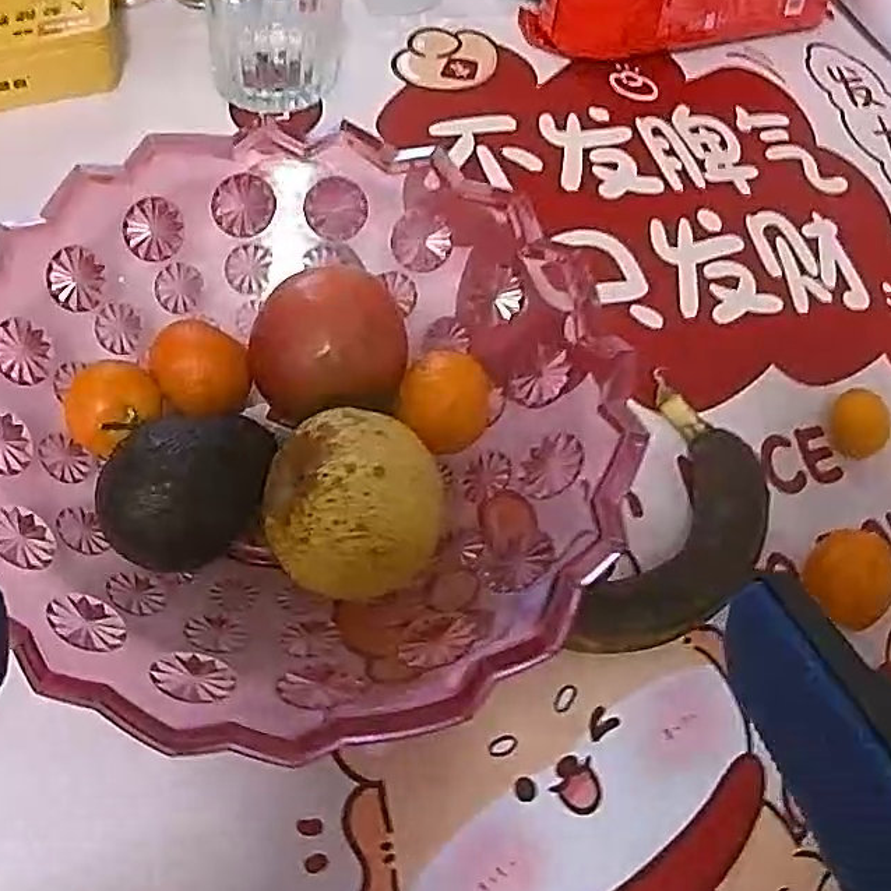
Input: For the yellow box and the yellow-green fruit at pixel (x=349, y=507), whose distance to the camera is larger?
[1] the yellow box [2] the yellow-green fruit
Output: 1
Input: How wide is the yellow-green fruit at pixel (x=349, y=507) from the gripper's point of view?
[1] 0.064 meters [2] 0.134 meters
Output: 1
